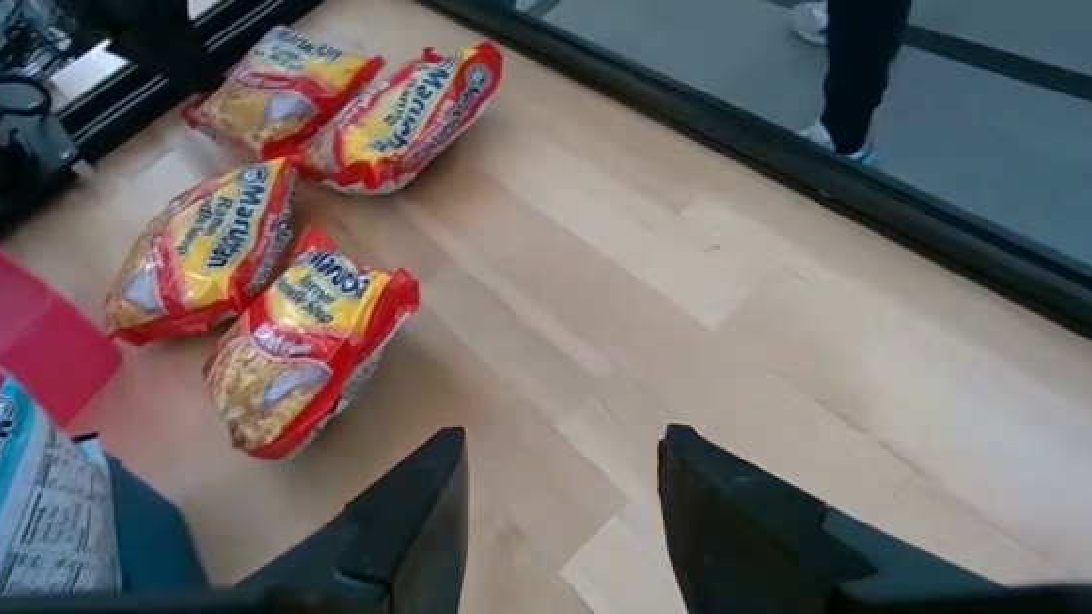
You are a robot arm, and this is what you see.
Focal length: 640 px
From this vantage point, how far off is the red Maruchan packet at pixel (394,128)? 15.8 inches
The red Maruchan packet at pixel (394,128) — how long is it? 5.3 inches
